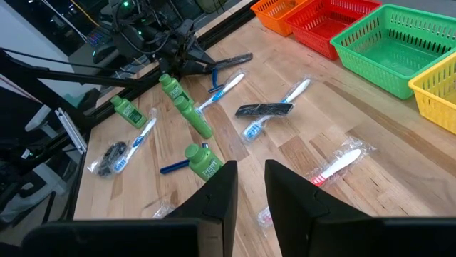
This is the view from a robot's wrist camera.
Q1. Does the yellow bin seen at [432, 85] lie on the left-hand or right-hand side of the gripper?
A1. Right, that's it.

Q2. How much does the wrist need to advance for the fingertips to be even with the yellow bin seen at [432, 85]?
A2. 18.5 centimeters more.

